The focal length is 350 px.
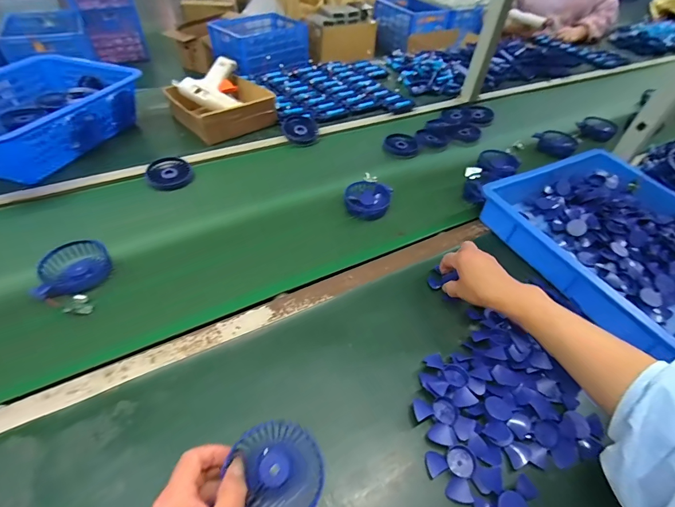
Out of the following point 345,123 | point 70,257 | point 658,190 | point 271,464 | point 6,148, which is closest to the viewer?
point 271,464

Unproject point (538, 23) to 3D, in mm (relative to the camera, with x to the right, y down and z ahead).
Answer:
(833, -952, 1444)

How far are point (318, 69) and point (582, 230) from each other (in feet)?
3.005

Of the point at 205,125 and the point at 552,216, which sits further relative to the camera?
the point at 205,125

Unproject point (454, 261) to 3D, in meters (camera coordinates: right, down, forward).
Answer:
(0.167, 0.012, 0.495)

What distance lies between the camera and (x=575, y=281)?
0.525m

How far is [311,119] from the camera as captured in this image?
0.858 metres

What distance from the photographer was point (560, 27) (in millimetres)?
1552

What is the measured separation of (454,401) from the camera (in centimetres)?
41.9

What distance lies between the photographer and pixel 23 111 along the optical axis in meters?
0.793

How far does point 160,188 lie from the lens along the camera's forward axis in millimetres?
705

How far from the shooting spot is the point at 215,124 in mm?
782

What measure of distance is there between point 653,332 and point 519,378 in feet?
0.602

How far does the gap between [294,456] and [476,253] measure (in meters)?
0.348

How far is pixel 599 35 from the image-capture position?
162.3 cm

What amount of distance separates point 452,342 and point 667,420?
231 millimetres

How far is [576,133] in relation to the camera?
895mm

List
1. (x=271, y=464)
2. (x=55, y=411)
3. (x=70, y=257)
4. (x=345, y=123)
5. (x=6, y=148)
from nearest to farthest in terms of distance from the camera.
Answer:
(x=271, y=464) → (x=55, y=411) → (x=70, y=257) → (x=6, y=148) → (x=345, y=123)

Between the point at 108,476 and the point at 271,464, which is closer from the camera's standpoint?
the point at 271,464

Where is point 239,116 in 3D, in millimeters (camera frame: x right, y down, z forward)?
(-229, -318, 811)

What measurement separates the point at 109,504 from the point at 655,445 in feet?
1.727

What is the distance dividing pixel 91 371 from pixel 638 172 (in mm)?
1000

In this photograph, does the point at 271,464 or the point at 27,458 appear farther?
the point at 27,458
